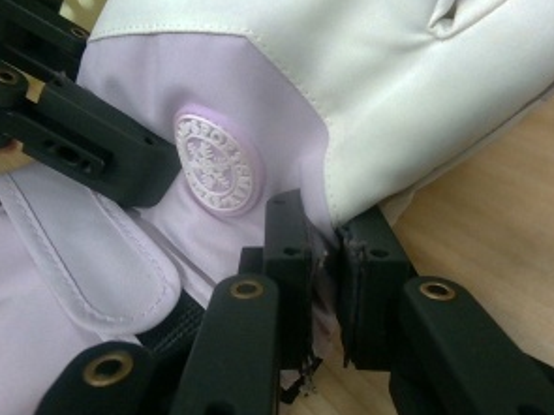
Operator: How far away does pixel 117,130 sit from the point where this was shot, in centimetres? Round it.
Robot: 9 centimetres
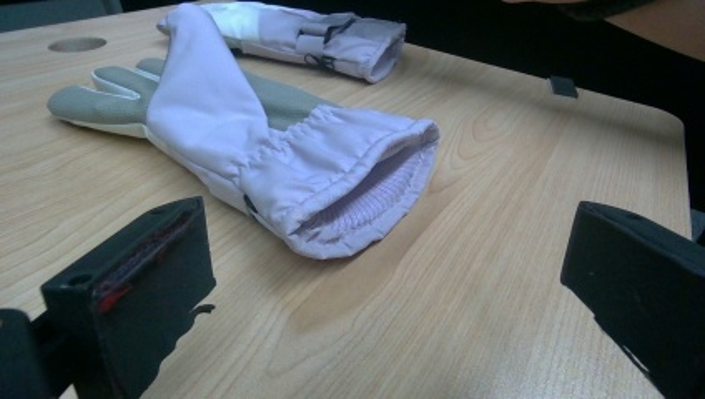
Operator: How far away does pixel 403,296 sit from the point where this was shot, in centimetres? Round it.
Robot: 15 centimetres
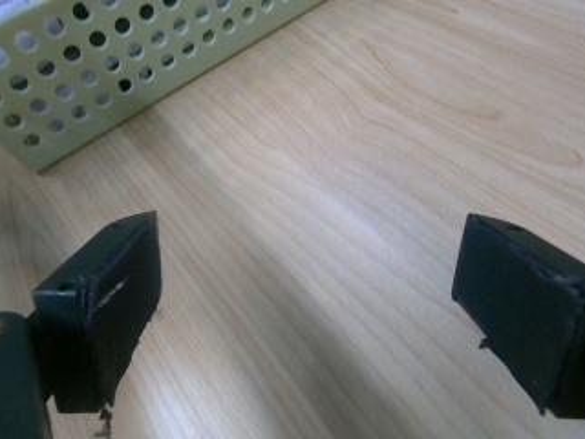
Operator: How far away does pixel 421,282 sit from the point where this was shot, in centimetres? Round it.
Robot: 17 centimetres
